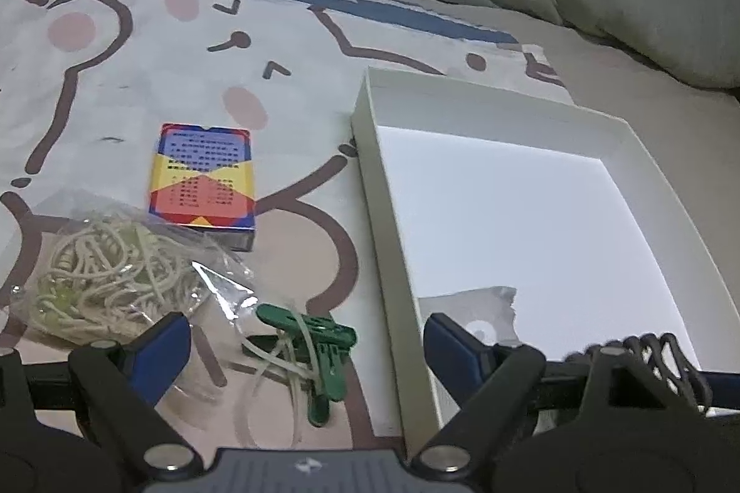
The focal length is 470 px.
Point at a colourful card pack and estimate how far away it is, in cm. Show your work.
Position in the image: (201, 174)
Endpoints: (151, 182), (252, 191)
Size in the image = √((252 - 151)² + (191 - 182)²) = 101 px
Real size ≈ 5.9 cm
Depth = focal length × real size / size in the image = 470 × 5.9 / 101 = 27.5 cm
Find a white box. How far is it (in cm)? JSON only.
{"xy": [487, 185], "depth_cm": 33.4}
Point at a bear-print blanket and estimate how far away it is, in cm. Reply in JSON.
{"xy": [17, 92], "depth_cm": 30.0}
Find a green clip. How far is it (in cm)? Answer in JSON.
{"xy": [333, 341], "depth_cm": 21.3}
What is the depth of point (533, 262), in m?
0.291
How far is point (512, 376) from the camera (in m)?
0.085
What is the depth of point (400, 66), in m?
0.411
